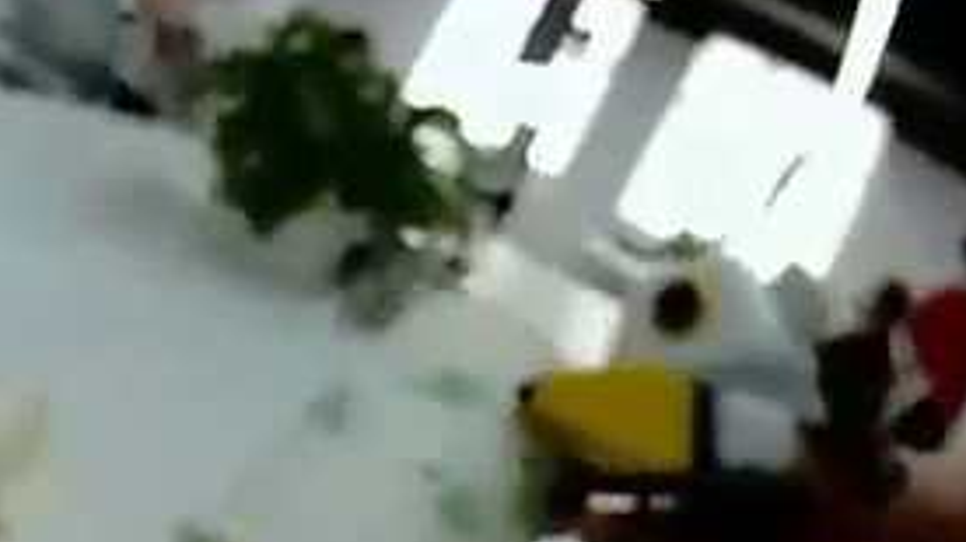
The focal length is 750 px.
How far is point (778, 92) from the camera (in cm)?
509.5
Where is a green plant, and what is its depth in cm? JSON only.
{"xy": [313, 127], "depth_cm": 76.9}
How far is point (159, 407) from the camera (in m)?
0.481
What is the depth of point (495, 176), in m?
2.467
